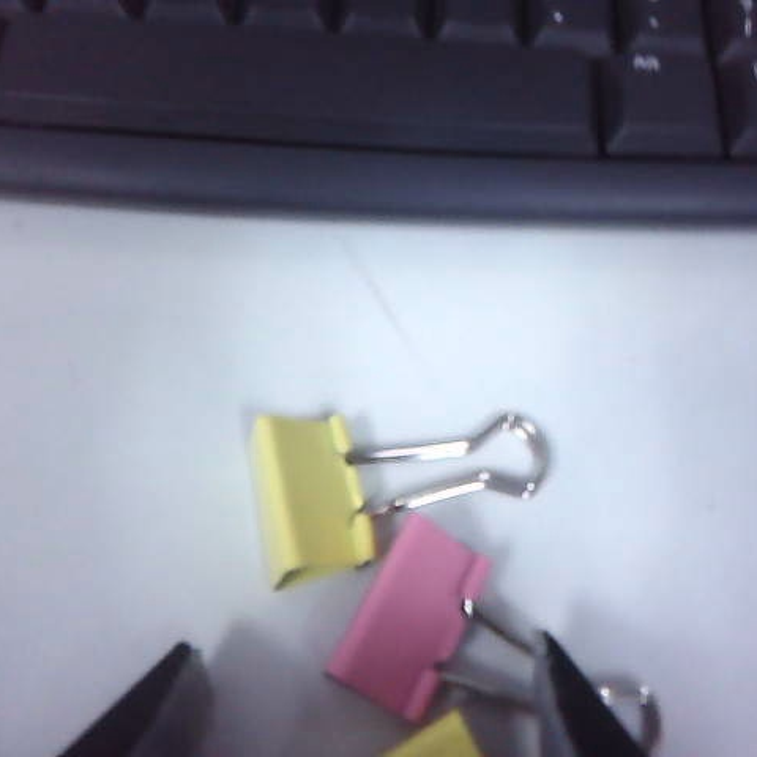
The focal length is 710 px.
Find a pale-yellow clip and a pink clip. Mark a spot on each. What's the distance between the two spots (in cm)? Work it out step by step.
Pale-yellow clip: pixel (311, 495), depth ~ 9.5 cm
Pink clip: pixel (407, 615), depth ~ 8.9 cm
Difference across the image ~ 1.9 cm
Depth difference = 9.5 - 8.9 = 0.6 cm
Total distance = sqrt(difference across the image**2 + depth difference**2) = sqrt(1.9**2 + 0.6**2) = 2.0 cm
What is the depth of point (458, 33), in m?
0.115
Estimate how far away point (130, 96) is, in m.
0.114
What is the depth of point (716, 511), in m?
0.105
